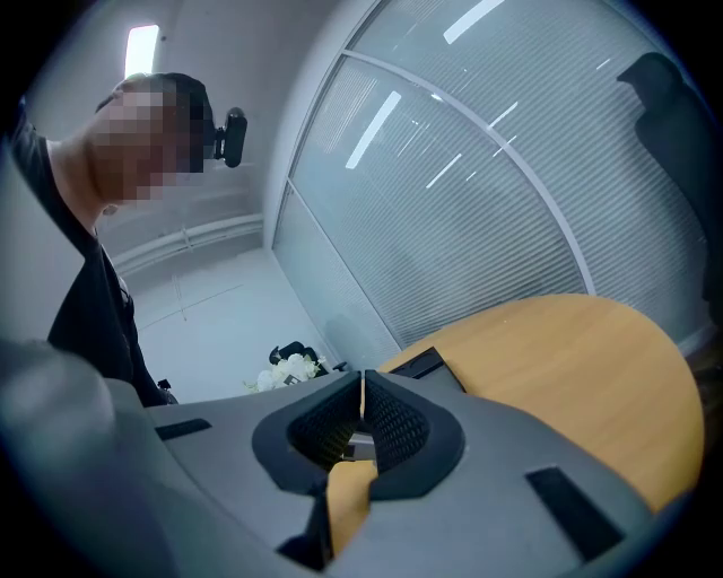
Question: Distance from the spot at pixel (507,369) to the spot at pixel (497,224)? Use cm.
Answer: Roughly 53.8 cm

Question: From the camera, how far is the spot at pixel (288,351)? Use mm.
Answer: Roughly 1761 mm

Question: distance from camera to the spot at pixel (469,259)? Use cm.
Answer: Roughly 67.3 cm

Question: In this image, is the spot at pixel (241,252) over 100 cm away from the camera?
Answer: Yes

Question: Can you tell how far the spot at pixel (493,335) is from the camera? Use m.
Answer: Roughly 0.455 m

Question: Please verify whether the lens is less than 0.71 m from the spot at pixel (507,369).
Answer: Yes

